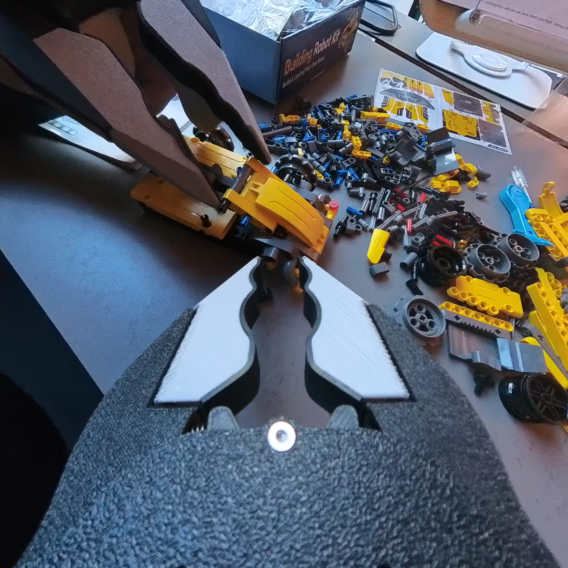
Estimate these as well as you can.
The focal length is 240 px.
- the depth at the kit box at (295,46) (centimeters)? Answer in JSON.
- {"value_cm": 24.2}
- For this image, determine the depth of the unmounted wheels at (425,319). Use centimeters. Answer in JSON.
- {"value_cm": 17.5}
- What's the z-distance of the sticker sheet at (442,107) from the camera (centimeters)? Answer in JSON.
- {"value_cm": 34.0}
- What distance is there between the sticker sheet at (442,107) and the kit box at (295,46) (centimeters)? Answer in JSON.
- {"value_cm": 23.6}
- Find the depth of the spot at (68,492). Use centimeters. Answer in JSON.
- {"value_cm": 4.6}
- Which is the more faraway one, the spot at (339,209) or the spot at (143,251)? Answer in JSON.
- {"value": "spot at (339,209)"}
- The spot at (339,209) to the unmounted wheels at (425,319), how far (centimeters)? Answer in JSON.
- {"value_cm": 12.3}
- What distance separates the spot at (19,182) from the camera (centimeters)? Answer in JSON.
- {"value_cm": 19.4}
